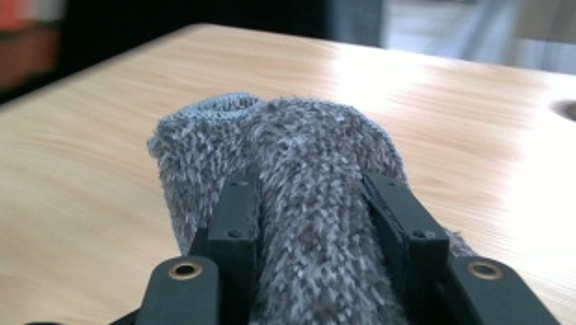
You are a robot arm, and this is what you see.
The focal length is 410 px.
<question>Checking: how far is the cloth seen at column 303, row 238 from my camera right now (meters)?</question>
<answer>approximately 0.079 m</answer>
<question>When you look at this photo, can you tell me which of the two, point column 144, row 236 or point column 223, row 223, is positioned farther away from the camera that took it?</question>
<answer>point column 144, row 236</answer>
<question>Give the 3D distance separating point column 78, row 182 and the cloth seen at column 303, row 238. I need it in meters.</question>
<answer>approximately 0.309 m</answer>
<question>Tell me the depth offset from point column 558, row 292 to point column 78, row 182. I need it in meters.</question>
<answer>approximately 0.114 m</answer>
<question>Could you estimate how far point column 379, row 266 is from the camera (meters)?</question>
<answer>approximately 0.079 m</answer>
